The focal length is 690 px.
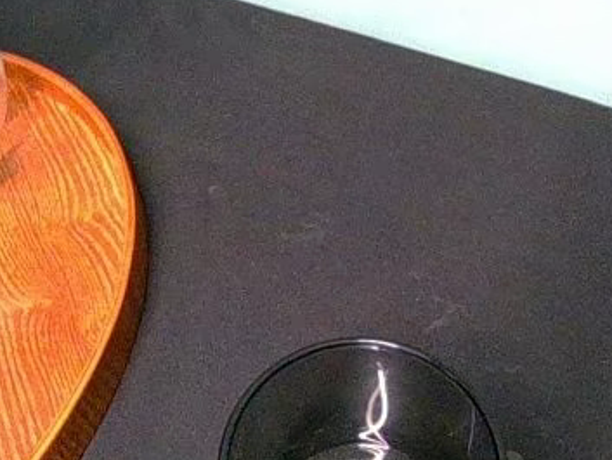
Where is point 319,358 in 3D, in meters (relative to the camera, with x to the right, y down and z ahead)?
(0.004, 0.034, 0.181)

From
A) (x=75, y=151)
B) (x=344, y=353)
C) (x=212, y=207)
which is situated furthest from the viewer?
(x=75, y=151)

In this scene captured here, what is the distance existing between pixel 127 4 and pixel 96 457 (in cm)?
29.1

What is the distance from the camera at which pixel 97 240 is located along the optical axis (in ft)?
0.925

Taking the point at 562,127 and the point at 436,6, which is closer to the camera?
the point at 562,127

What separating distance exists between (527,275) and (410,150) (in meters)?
0.084

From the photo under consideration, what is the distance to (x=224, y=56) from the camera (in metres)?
0.374

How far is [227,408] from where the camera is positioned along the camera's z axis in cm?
22.9

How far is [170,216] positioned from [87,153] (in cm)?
5.8

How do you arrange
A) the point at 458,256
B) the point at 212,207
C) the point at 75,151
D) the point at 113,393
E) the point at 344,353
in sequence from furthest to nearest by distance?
1. the point at 75,151
2. the point at 212,207
3. the point at 458,256
4. the point at 113,393
5. the point at 344,353

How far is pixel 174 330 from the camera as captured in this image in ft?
0.831

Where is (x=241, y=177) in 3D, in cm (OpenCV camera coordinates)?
(-2.8, -2.3, 30.8)

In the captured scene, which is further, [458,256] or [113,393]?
[458,256]

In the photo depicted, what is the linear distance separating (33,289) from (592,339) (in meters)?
0.210

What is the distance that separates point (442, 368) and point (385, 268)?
91mm

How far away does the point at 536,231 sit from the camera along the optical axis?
0.273 m

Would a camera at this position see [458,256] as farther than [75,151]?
No

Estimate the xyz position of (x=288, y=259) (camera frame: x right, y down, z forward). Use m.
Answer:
(-0.007, 0.012, 0.272)

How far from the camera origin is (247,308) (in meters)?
0.258

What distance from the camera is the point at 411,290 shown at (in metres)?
0.257

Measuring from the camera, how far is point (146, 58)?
379 millimetres

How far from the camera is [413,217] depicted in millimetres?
283

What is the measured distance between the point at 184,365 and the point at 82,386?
3.6 cm
